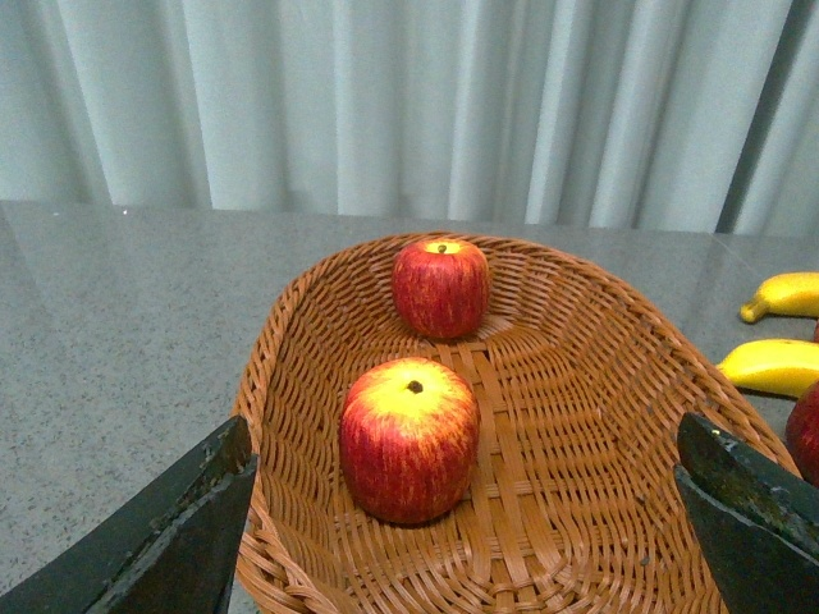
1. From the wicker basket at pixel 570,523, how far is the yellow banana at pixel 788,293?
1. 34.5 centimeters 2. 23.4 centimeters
1
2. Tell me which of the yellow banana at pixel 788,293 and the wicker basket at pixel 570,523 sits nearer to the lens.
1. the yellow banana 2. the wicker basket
2
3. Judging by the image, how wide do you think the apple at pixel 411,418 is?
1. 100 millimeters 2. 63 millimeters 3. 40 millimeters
2
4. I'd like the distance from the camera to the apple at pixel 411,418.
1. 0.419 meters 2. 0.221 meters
2
